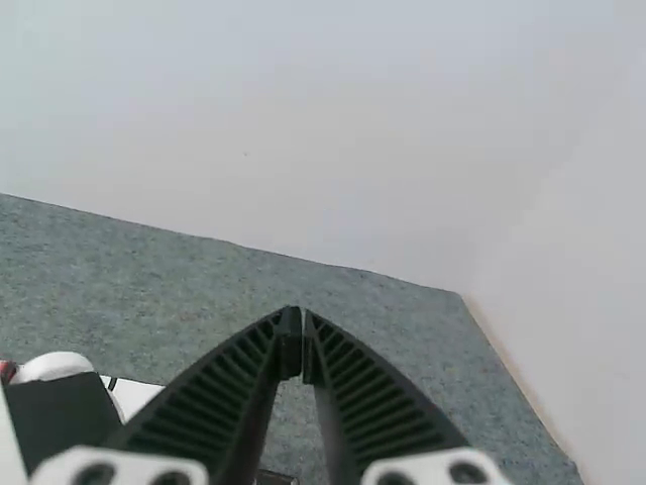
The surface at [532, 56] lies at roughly 52.4 centimeters from the camera.
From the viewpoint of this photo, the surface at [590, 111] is 56.8 centimeters away.
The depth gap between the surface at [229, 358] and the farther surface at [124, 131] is 42.2 centimeters.
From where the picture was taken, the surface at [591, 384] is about 53.0 centimeters away.
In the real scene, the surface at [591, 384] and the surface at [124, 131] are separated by 61.3 centimeters, point to point.
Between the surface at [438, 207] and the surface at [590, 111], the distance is 21.6 centimeters.
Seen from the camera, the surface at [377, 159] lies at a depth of 58.5 centimeters.
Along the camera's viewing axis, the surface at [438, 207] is 64.2 centimeters out.
